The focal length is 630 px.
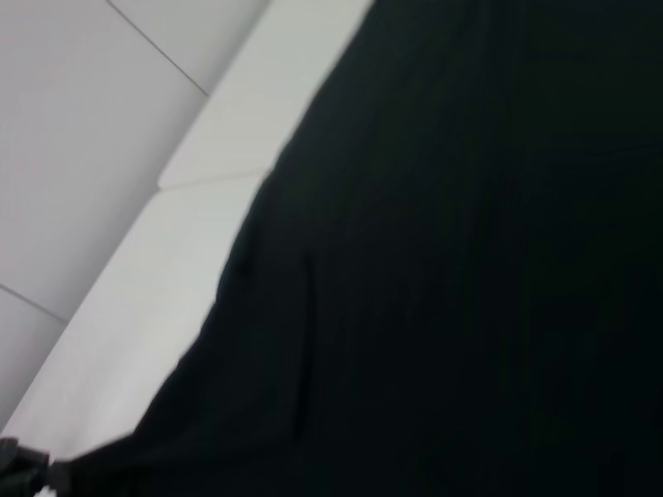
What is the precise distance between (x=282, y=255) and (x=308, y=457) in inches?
7.87

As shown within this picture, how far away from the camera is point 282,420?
42.1cm

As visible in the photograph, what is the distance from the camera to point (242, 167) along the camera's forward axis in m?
0.72

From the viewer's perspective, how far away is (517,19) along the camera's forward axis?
52.1 cm

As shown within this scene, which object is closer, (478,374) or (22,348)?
(478,374)

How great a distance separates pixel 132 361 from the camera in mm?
621

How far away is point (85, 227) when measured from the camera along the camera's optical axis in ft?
2.83

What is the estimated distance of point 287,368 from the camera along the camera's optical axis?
1.476 feet

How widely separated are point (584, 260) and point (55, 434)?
0.55 meters

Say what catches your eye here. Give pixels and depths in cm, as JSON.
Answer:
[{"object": "table", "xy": [135, 268], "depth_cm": 75.4}]

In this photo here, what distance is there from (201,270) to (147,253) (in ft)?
0.50

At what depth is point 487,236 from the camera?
1.301ft

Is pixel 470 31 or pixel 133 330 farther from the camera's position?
pixel 133 330

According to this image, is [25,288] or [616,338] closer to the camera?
[616,338]

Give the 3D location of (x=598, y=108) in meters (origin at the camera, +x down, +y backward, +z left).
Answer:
(-0.090, -0.401, -0.165)

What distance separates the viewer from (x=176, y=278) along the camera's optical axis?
66.4 cm

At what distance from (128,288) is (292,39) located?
396mm

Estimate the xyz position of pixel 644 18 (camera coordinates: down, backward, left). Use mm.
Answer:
(-155, -423, -205)
